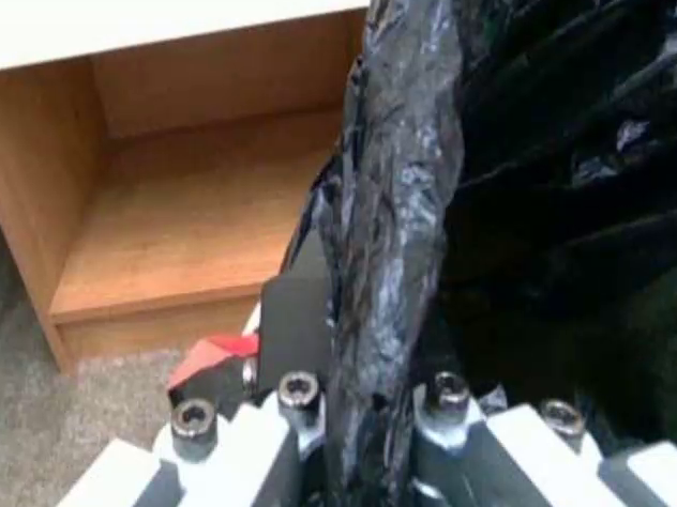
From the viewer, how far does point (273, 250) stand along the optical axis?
0.592 meters

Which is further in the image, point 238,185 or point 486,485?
point 238,185

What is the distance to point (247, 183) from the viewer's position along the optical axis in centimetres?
68.1

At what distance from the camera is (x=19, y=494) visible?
0.484 metres

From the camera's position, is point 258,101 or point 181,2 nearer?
point 181,2

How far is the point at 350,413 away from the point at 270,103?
2.438ft

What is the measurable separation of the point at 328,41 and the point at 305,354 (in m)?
0.699

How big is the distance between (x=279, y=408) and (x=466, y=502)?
0.036m

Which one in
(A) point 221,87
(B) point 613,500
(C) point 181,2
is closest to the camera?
(B) point 613,500

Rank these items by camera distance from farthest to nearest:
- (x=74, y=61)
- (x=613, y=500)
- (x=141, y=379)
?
(x=74, y=61) > (x=141, y=379) > (x=613, y=500)

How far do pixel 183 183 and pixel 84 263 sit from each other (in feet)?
0.512

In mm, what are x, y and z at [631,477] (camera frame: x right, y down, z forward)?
(43, 25, 81)

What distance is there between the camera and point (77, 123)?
2.149 ft

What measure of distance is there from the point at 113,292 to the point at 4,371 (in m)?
0.165

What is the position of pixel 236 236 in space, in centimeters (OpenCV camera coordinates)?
(-12.3, -1.5, 61.1)

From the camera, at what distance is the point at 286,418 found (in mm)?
97

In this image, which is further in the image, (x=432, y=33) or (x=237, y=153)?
(x=237, y=153)

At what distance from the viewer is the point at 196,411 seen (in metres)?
0.094

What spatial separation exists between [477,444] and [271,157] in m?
0.647

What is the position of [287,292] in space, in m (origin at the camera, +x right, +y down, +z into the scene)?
(-0.012, 0.007, 0.124)

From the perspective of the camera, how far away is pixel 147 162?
2.403 feet

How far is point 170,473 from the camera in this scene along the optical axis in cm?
8.2

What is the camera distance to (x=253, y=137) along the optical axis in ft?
2.486
